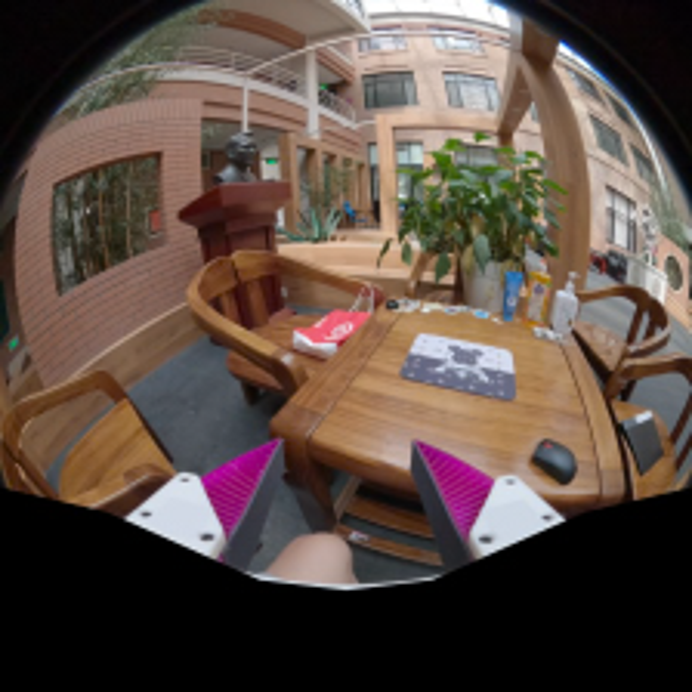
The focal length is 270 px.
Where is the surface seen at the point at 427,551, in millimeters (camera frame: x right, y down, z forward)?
(229, 580, 563)

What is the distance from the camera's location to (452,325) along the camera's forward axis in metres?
0.74

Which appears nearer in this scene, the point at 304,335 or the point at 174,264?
the point at 304,335

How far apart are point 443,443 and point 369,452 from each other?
119mm

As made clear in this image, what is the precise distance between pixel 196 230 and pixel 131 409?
171.4cm

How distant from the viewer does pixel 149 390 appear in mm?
1437

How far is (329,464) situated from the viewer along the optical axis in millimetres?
425

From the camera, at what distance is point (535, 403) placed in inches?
17.12

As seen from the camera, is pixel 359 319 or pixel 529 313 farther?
pixel 359 319

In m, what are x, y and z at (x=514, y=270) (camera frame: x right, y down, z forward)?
(0.767, -0.342, 1.027)

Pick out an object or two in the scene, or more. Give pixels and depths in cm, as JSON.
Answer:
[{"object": "wooden table", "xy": [403, 418], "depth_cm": 44.6}, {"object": "black mouse", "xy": [554, 458], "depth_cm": 29.1}, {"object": "potted plant", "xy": [474, 202], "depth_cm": 100.1}, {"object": "patterned mouse mat", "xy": [461, 366], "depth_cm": 56.4}]

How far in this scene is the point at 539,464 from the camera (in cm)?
30.7

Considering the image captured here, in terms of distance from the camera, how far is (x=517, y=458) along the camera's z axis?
1.099 ft

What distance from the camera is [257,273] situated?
46.07 inches

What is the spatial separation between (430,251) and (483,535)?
1453 mm

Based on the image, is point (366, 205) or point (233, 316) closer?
point (233, 316)

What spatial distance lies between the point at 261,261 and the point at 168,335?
3.865ft

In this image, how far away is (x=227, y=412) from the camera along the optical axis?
128.6cm
